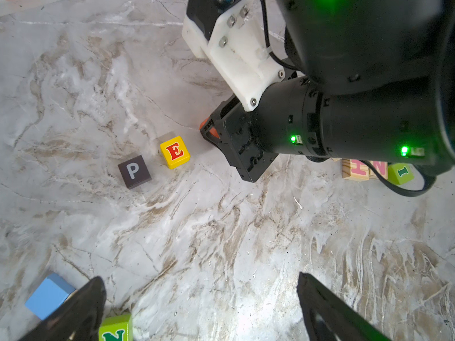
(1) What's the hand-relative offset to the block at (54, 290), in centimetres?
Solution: 15.1 cm to the left, 9.8 cm down, 6.4 cm forward
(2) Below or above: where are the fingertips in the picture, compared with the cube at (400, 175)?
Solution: below
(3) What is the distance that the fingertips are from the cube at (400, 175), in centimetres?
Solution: 34.9 cm
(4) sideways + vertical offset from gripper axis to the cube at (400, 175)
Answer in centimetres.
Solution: 29.0 cm to the right, 3.9 cm down
